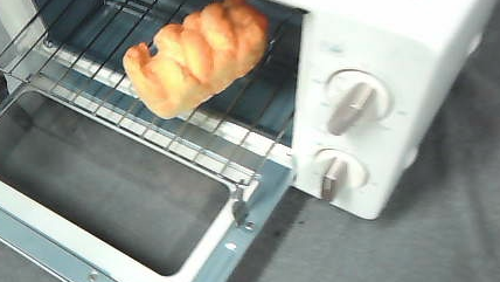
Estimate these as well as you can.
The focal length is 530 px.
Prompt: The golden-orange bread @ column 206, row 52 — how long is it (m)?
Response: I make the golden-orange bread @ column 206, row 52 about 0.105 m.

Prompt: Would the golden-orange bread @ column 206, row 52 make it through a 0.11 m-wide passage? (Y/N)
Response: Y.

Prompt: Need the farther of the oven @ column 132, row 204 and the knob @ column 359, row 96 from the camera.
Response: Looks like the oven.

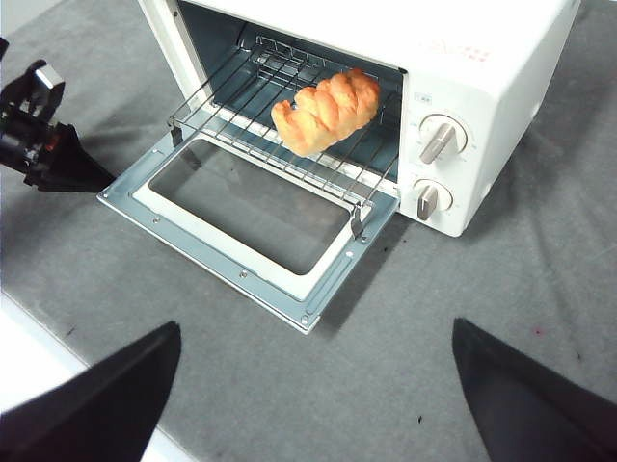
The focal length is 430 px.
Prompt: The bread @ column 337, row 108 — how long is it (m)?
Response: I make the bread @ column 337, row 108 about 0.106 m.

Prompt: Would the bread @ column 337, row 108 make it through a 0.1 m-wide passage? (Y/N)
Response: Y.

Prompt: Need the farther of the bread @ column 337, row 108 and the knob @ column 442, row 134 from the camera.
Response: Looks like the bread.

